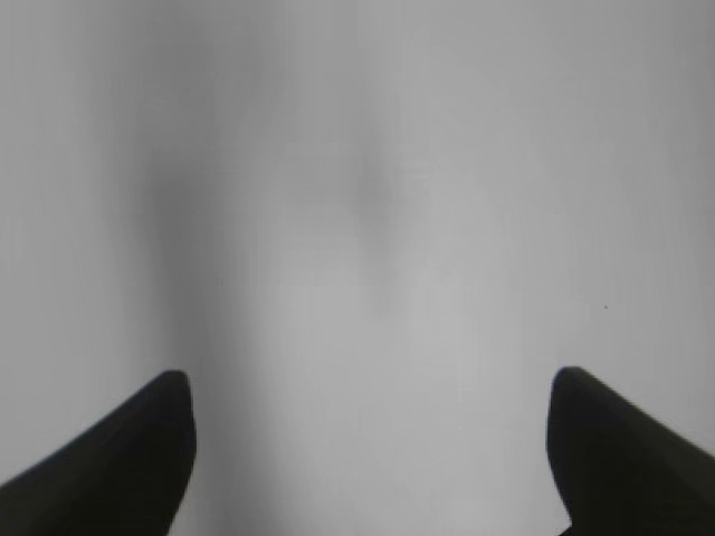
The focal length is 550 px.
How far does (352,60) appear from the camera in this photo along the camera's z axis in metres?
0.320

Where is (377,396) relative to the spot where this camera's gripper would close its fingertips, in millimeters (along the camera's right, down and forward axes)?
(9, 57, 224)

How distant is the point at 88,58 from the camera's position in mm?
323

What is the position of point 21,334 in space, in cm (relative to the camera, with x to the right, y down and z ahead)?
(-20.8, 5.3, 34.4)

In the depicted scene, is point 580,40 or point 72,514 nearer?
point 72,514

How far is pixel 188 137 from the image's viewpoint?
12.88 inches

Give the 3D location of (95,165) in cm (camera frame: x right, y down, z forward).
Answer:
(-15.6, -5.0, 33.0)

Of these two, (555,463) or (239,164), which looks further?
(239,164)

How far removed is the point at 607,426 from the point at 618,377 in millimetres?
277

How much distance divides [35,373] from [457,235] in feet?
0.907

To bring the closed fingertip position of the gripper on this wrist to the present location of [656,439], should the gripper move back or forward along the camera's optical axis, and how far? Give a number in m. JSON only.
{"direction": "back", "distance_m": 0.032}

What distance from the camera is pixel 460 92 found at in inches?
12.62

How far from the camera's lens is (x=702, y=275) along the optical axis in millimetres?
331

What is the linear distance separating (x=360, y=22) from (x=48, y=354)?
27.7 centimetres

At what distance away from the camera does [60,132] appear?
12.92 inches

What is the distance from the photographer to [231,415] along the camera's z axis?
34.8 centimetres

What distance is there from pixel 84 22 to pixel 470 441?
13.42 inches

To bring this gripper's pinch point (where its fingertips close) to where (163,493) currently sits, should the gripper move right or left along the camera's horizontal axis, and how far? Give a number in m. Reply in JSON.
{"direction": "left", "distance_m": 0.039}

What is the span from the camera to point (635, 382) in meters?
0.339

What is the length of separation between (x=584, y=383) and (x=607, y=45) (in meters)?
0.271

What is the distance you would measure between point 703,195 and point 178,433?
32.8cm

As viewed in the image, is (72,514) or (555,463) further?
(555,463)

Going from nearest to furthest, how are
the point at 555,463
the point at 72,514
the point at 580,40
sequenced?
the point at 72,514
the point at 555,463
the point at 580,40

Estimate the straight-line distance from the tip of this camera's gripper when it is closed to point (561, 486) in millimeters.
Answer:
42

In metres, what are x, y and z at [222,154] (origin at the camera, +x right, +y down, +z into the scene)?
(-0.080, -0.057, 0.328)

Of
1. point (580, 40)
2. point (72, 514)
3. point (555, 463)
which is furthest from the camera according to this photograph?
point (580, 40)

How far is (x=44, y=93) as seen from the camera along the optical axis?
1.069 ft
